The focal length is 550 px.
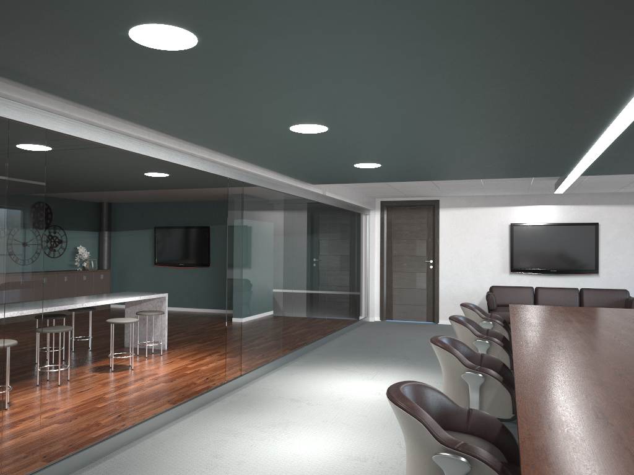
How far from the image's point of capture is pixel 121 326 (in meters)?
8.85

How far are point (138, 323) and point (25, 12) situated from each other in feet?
16.6

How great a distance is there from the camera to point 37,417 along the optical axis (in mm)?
2859

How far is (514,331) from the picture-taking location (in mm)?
3767

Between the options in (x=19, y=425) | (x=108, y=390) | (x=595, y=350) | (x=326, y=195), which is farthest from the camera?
(x=326, y=195)

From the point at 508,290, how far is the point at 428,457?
706 centimetres

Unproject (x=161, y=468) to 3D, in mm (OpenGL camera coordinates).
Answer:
(-883, -1317, -3127)

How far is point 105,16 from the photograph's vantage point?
6.07 feet

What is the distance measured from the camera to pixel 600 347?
3132 millimetres

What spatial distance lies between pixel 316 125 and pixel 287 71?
103 centimetres

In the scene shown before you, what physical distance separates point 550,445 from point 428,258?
26.7ft

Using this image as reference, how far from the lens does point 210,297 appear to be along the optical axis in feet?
35.8

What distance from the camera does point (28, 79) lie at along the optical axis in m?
2.55

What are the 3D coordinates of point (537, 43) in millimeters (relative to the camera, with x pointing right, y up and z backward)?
(825, 728, -2058)

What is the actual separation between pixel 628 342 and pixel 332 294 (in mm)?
4687

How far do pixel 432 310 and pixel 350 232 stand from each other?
2.21 meters

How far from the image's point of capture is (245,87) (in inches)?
104

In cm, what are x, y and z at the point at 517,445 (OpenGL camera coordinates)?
(74, -77, -204)

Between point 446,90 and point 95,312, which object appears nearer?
point 446,90

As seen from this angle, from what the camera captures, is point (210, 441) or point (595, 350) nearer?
point (595, 350)

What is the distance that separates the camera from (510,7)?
176 cm

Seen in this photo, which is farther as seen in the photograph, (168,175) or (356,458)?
(168,175)

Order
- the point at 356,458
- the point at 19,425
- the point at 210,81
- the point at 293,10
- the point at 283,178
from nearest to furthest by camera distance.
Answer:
1. the point at 293,10
2. the point at 210,81
3. the point at 19,425
4. the point at 356,458
5. the point at 283,178
